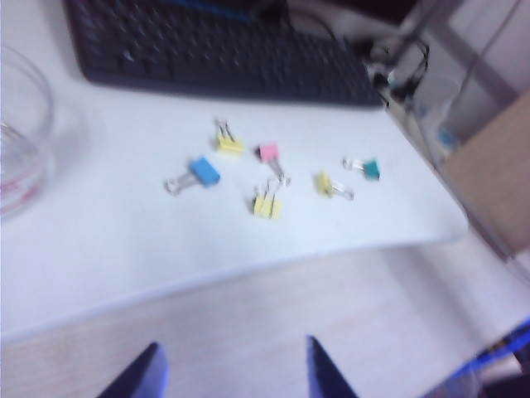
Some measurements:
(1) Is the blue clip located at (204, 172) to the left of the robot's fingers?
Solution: Yep.
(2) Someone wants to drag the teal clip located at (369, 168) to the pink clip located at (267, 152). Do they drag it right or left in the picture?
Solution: Left.
